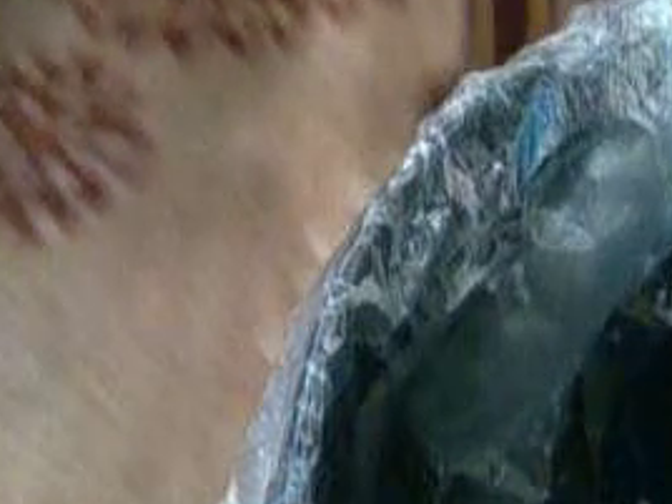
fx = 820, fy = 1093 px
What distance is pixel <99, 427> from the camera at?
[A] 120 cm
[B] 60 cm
[B]
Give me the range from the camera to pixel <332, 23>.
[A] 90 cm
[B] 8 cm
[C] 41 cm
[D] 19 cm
[A]
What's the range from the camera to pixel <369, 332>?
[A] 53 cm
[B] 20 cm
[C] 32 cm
[B]
